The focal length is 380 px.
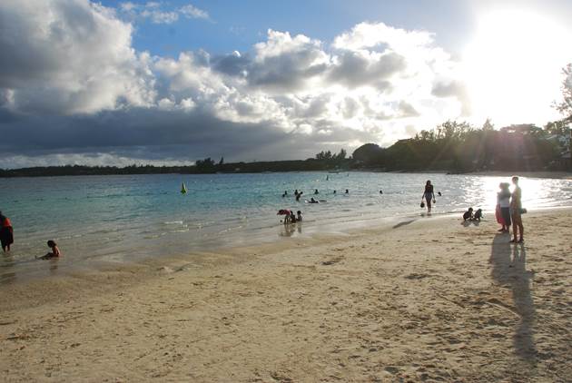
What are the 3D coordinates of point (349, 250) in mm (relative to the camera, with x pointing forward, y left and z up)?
(11883, -1953, -1813)

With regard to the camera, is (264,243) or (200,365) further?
(264,243)

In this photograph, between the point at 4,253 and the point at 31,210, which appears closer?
the point at 4,253

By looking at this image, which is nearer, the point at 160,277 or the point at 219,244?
the point at 160,277

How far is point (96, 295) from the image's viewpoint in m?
8.31

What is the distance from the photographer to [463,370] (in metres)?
4.26

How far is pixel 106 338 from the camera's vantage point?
5676 millimetres

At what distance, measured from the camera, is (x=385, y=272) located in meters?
8.66

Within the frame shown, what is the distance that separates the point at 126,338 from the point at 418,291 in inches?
197

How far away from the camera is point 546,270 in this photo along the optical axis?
7.83 metres

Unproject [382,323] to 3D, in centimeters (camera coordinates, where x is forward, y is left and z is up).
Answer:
(569, -143, -196)

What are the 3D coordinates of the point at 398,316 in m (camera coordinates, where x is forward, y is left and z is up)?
(5.94, -1.74, -1.93)

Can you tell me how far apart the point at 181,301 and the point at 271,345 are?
2.78m

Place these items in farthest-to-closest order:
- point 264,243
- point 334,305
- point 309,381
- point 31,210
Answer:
point 31,210, point 264,243, point 334,305, point 309,381

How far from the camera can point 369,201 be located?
3450cm

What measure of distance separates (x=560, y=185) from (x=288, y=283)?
50.2 meters

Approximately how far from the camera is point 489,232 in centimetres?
1367

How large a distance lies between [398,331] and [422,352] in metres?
0.65

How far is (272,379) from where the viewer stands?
430 centimetres

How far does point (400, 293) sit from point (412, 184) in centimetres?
6380

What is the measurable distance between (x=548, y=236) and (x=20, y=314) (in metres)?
14.0

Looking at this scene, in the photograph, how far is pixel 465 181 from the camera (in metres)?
65.5

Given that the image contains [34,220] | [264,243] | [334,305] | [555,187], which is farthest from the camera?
[555,187]
